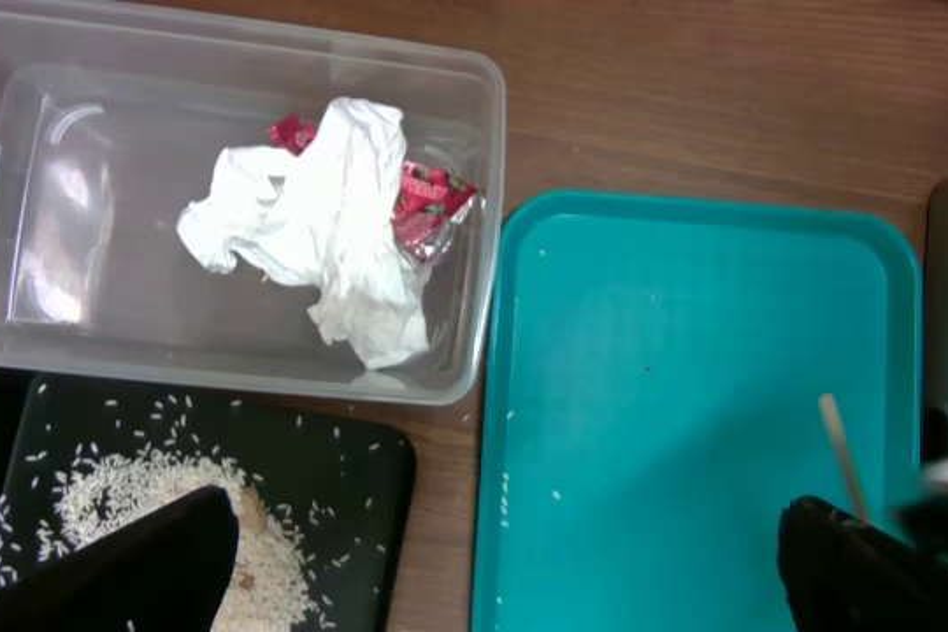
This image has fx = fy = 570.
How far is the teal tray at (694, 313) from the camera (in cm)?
40.1
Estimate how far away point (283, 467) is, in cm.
37.4
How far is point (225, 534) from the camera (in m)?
0.09
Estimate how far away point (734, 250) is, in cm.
40.8
